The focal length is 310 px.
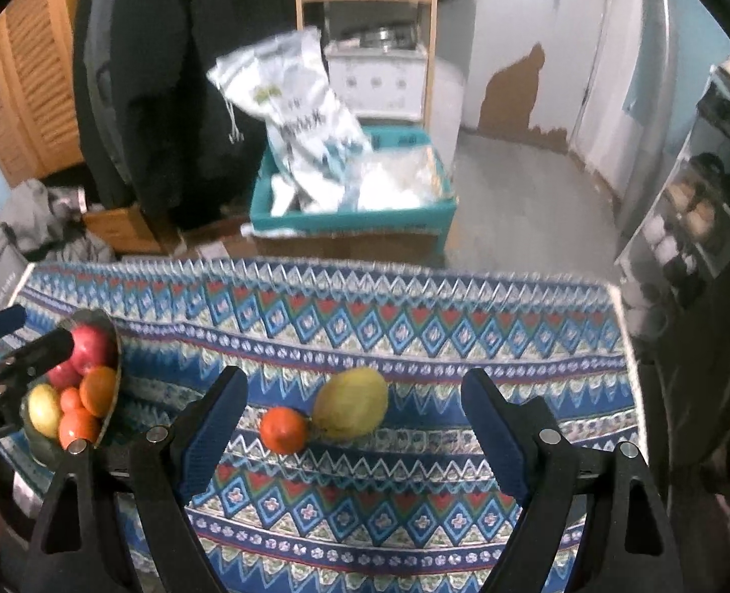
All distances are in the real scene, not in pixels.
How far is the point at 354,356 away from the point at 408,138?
0.525 metres

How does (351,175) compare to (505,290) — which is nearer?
(505,290)

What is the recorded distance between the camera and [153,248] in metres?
0.837

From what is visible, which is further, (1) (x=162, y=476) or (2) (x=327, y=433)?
(2) (x=327, y=433)

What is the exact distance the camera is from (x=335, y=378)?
27.5 cm

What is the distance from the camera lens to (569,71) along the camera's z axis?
3.216 feet

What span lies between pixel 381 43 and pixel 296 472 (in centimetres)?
85.3

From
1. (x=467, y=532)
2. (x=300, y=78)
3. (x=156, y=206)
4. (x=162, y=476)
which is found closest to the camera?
(x=162, y=476)

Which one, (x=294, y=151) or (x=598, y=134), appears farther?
(x=598, y=134)

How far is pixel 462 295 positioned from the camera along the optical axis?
35.4 cm

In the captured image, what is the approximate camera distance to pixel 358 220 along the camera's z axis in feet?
1.620

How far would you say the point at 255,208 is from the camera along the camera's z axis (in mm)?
493

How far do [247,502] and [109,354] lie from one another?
24.5 centimetres

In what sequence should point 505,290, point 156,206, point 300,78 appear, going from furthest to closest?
point 156,206, point 300,78, point 505,290

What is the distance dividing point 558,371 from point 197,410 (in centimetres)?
37.0

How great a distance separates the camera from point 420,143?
62.7 centimetres

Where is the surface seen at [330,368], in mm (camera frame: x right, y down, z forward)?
(-37, 78, 329)

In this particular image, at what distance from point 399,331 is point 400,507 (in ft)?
0.630

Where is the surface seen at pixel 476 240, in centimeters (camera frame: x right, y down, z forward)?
(36.1, -17.9, 95.1)

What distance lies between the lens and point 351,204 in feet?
1.712

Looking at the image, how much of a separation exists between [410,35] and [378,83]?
0.647ft

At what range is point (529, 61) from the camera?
3.299 ft

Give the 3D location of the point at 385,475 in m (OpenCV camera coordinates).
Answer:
(0.021, 0.175, 0.267)
